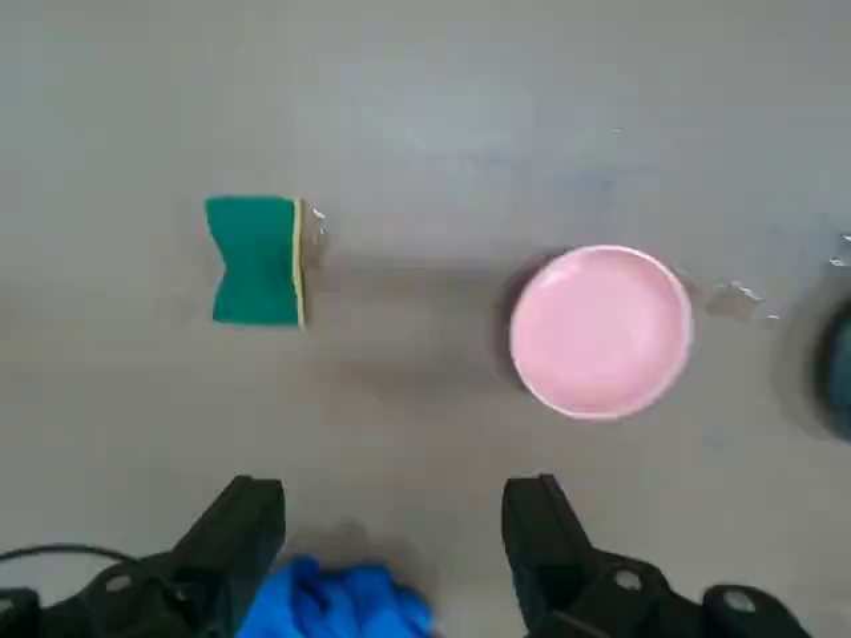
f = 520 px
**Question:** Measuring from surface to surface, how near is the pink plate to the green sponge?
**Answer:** 16.4 cm

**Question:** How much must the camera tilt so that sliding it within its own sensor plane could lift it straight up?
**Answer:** 76 deg

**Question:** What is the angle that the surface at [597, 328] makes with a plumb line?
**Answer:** 88 deg

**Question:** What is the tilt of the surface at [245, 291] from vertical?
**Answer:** 85 deg

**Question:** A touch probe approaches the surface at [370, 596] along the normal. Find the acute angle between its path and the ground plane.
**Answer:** 61 deg

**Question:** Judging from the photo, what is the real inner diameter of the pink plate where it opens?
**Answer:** 12.7 cm

